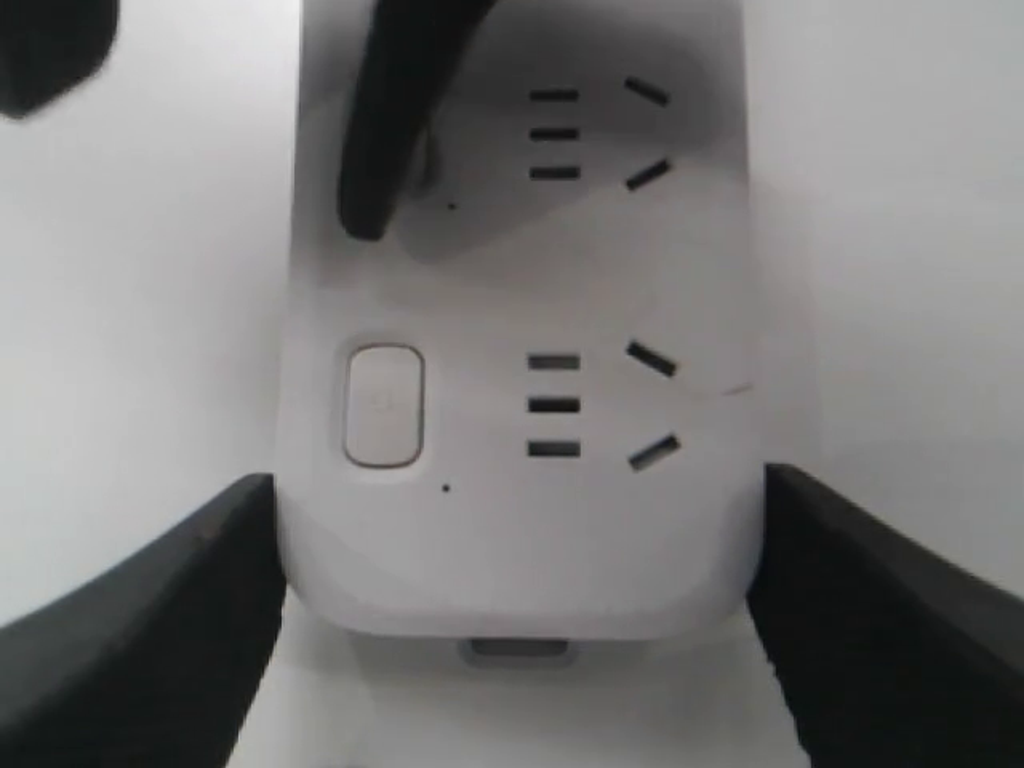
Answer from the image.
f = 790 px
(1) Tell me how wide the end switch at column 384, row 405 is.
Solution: Around 1.1cm
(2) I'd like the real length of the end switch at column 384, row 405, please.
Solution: Around 1.8cm
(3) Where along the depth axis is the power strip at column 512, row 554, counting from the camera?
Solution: Around 10.7cm
